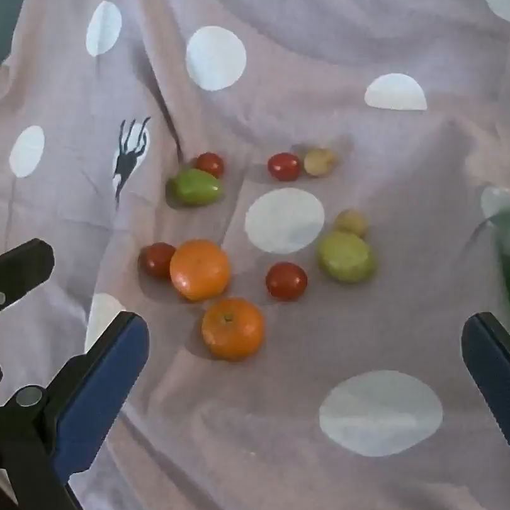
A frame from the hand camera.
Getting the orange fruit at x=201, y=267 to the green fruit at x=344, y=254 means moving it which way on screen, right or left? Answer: right
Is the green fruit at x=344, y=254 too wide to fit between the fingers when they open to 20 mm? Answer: yes
